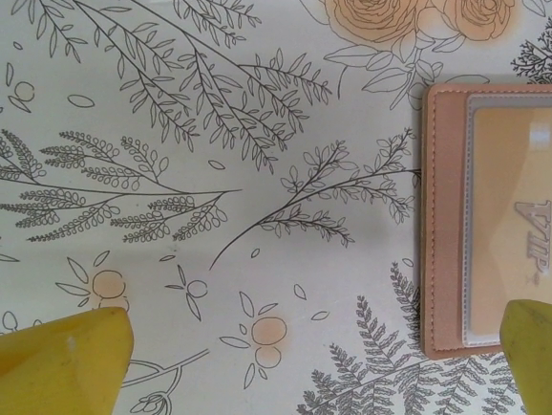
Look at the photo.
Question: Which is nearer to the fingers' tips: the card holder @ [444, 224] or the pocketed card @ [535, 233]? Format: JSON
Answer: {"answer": "card holder"}

